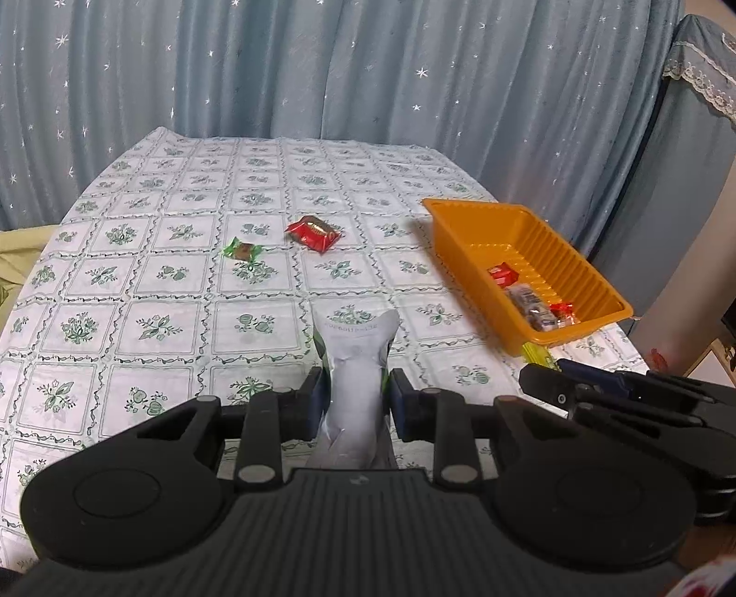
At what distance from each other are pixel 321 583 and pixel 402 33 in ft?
3.295

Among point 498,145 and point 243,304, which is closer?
point 243,304

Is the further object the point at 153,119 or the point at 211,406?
the point at 153,119

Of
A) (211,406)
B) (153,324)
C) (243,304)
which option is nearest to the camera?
(211,406)

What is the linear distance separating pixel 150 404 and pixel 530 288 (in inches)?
17.94

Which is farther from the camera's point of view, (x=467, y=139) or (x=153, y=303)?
(x=467, y=139)

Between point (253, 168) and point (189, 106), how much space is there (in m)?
0.346

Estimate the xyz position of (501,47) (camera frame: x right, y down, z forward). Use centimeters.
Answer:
(41.3, -76.0, 79.4)

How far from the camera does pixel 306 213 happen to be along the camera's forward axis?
504 millimetres

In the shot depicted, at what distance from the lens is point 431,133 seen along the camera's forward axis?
893 mm

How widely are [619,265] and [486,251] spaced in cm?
101.6

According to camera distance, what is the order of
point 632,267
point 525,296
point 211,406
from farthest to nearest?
1. point 632,267
2. point 525,296
3. point 211,406

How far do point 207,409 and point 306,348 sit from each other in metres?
0.240

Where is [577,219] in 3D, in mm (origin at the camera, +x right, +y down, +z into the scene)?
(898, -333, 1263)

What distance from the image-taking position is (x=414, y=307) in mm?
396

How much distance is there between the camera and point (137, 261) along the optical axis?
14.33 inches

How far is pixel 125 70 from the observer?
0.554 metres

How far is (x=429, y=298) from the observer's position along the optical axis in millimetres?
411

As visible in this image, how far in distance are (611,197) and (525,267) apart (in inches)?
41.41

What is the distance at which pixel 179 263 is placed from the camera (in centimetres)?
37.6

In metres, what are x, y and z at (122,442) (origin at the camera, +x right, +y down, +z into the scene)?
(-0.056, 0.034, 0.060)

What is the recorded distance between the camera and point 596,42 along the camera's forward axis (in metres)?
0.782

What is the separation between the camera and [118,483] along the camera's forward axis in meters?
0.047
